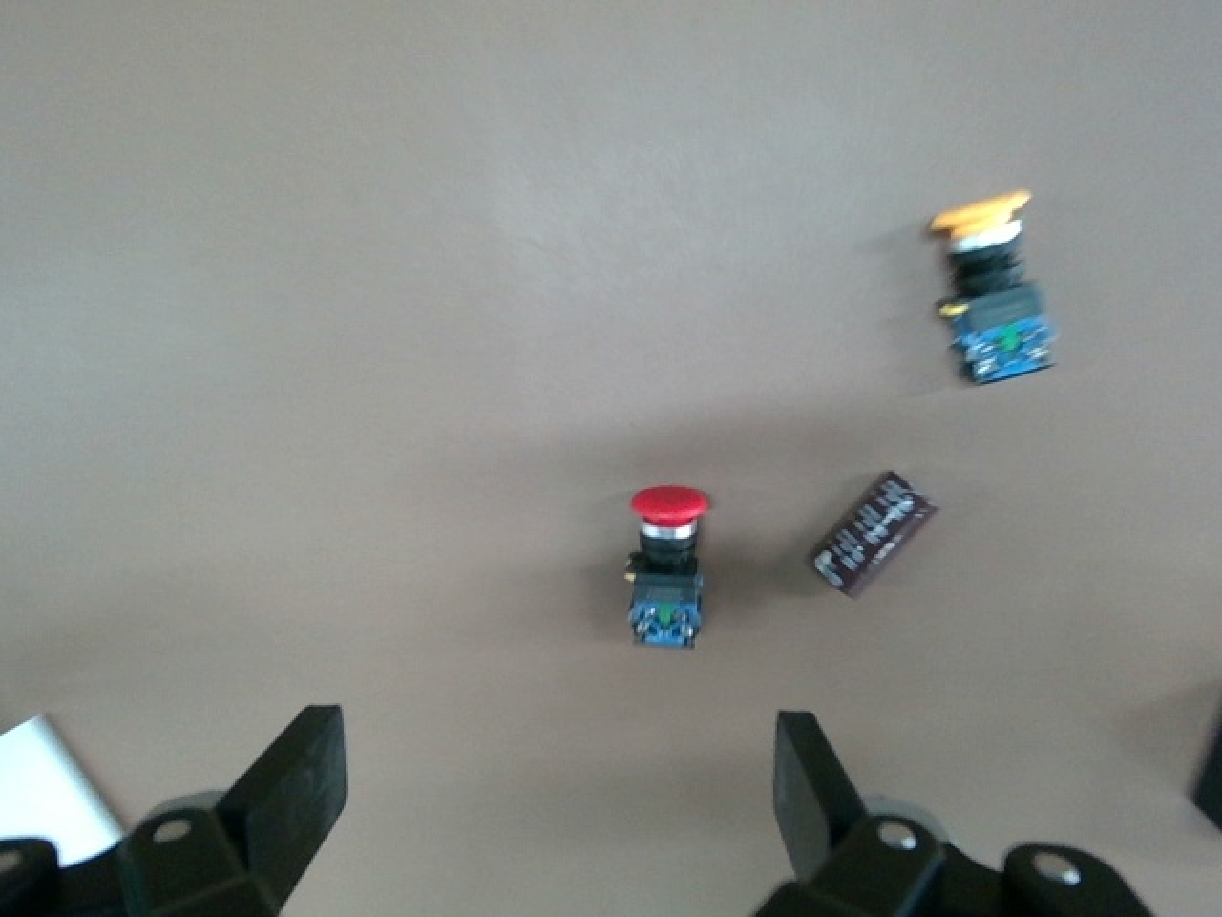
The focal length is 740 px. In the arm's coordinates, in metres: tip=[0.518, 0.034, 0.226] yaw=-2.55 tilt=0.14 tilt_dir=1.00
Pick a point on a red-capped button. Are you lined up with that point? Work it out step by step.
Red-capped button: at (669, 507)
Going straight down, the gripper lands at: (644, 509)
Offset right in the picture ~ 0.012 m
Offset up in the picture ~ 0.002 m
Picture right, in the arm's axes = (cos(yaw), sin(yaw)) = (cos(-2.55), sin(-2.55)) = (-0.830, -0.558)
Picture up, in the arm's axes = (-sin(yaw), cos(yaw)) = (0.558, -0.830)
Move = offset right * picture right + offset up * picture up = 0.012 * (-0.830, -0.558) + 0.002 * (0.558, -0.830) = (-0.009, -0.008) m
Target = tip + move = (0.518, 0.034) + (-0.009, -0.008) = (0.509, 0.026) m
Distance to move = sqrt((-0.009)**2 + (-0.008)**2) = 0.012 m
Lined up (within 0.02 m)? 0.012 < 0.02, so yes
